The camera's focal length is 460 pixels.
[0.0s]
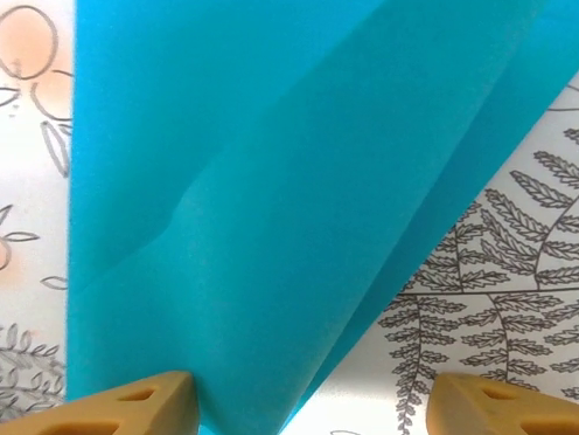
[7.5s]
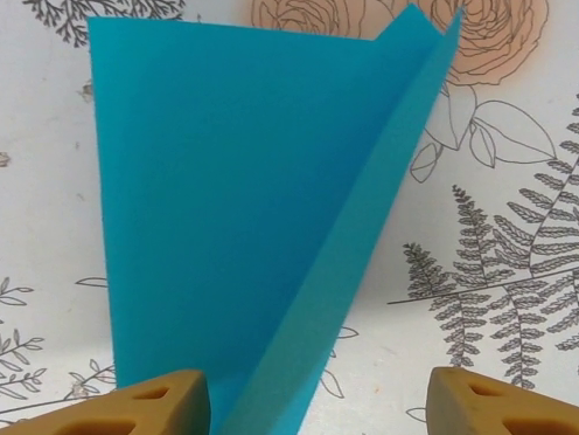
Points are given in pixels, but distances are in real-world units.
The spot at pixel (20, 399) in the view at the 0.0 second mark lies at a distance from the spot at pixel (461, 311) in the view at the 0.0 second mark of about 9.8 cm.
